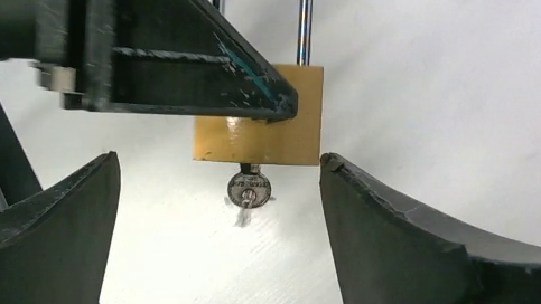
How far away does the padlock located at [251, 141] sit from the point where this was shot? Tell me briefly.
0.191 m from the camera.
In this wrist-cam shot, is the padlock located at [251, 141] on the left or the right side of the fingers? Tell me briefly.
Right!
